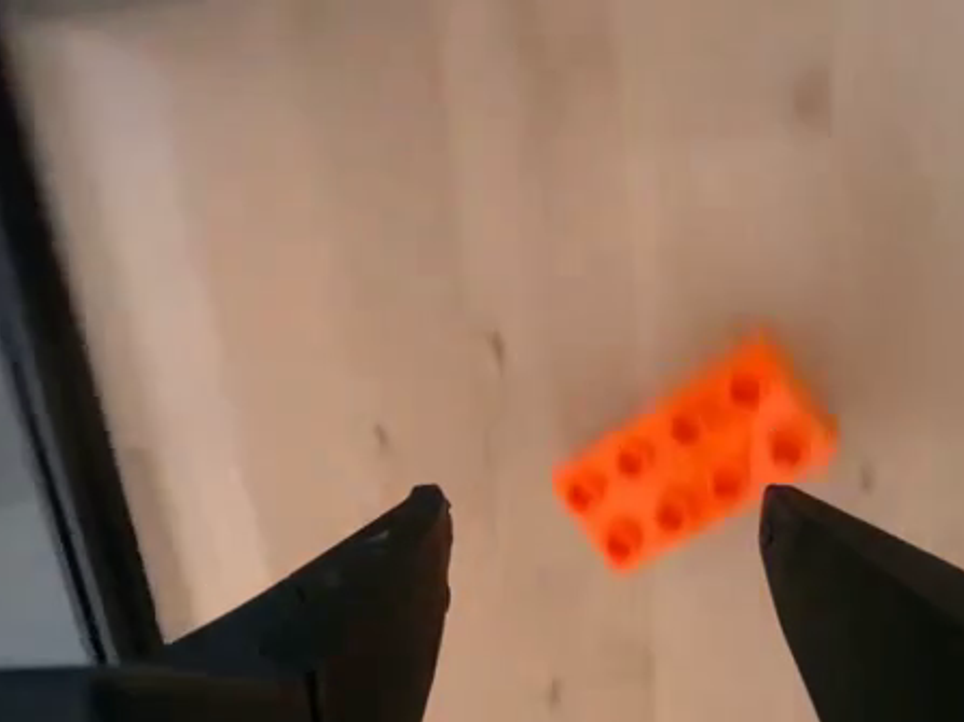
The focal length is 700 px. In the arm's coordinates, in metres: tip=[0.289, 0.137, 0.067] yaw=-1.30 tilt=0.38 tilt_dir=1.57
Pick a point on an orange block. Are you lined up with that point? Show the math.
Orange block: at (695, 449)
Where the gripper would land: (691, 422)
Offset right in the image ≈ 0.001 m
Offset up in the image ≈ -0.007 m
Image right, in the arm's axes = (cos(yaw), sin(yaw)) = (cos(-1.30), sin(-1.30)) = (0.267, -0.964)
Image up, in the arm's axes = (-sin(yaw), cos(yaw)) = (0.964, 0.267)
Move = offset right · image right + offset up · image up = 0.001 · (0.267, -0.964) + (-0.007) · (0.964, 0.267) = (-0.006, -0.003) m
New position = tip + move = (0.289, 0.137) + (-0.006, -0.003) = (0.283, 0.134) m
Distance to move = √((-0.006)² + (-0.003)²) = 0.007 m
Lined up (within 0.02 m)? 0.007 < 0.02, so yes
